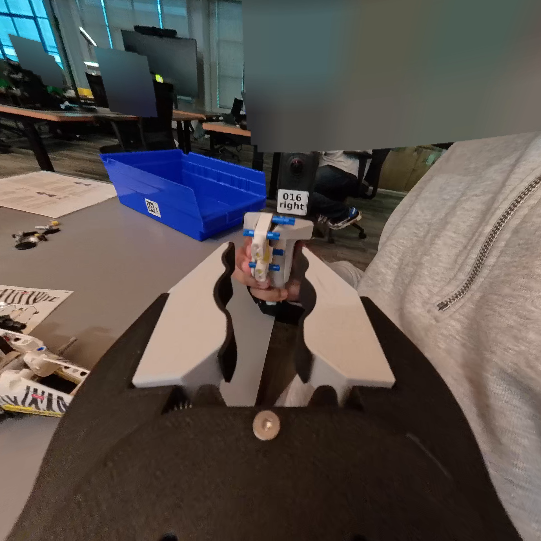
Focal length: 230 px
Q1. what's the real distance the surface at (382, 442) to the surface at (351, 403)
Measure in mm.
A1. 18 mm

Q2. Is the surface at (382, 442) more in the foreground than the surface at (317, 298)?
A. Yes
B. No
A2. A.

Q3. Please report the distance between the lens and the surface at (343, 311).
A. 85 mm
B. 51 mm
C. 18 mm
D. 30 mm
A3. A.

